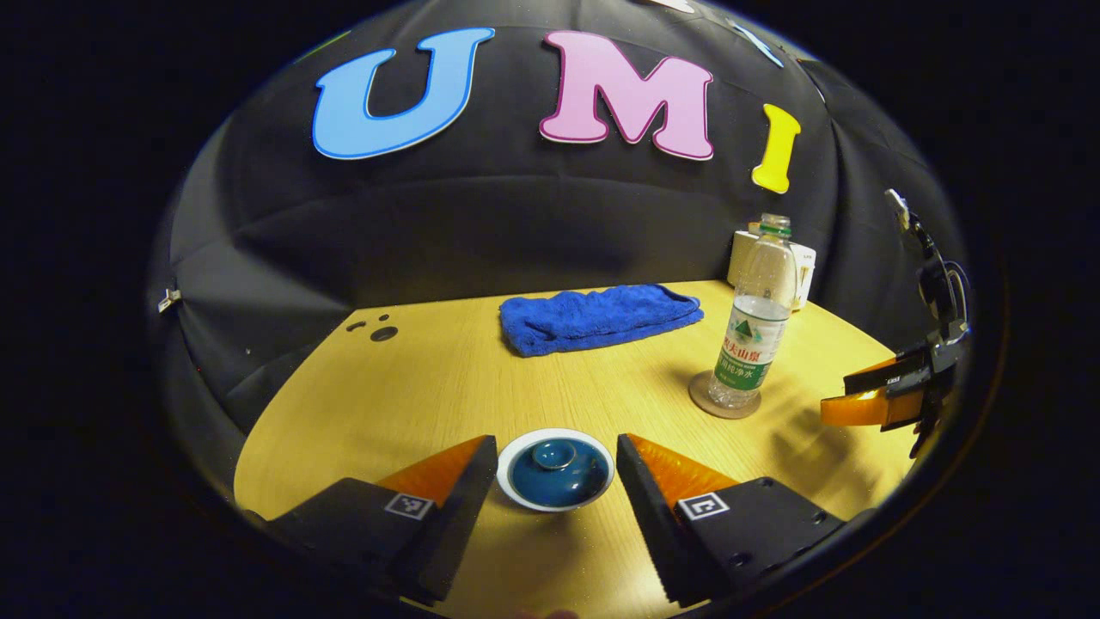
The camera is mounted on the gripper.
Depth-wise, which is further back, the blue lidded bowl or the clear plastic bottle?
clear plastic bottle
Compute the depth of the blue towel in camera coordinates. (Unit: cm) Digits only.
40.9
